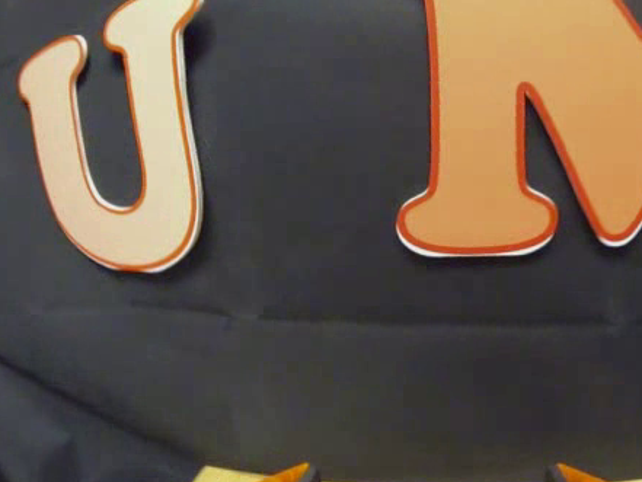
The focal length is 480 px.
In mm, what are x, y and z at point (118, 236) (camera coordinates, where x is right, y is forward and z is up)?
(-227, 485, 11)

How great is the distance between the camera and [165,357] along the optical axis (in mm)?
533

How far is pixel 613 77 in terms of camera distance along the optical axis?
25.0 centimetres

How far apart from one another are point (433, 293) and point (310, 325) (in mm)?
127

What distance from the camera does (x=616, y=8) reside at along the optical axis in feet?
0.76

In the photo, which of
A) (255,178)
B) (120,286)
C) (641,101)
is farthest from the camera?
(120,286)

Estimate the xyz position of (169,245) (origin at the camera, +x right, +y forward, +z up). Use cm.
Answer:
(-15.6, 46.0, -0.2)

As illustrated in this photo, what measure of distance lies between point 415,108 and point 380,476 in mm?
494

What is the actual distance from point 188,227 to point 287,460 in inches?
14.54

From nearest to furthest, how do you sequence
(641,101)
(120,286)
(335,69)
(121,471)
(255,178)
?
(641,101) → (335,69) → (255,178) → (120,286) → (121,471)

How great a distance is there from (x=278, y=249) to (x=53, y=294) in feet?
1.19

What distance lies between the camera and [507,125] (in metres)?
0.29

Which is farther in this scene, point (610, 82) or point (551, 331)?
point (551, 331)

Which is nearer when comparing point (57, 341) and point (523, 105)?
point (523, 105)

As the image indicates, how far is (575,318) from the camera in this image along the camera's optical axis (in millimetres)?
340

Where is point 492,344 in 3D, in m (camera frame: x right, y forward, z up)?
(0.149, 0.378, -0.103)

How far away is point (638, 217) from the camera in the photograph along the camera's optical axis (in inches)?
10.85

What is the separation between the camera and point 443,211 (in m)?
0.34

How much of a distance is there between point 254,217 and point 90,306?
11.41 inches

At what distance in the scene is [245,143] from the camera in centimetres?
38.8

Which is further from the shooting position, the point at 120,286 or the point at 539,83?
the point at 120,286

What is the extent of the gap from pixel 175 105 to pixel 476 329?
1.166 ft

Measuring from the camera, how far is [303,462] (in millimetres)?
550
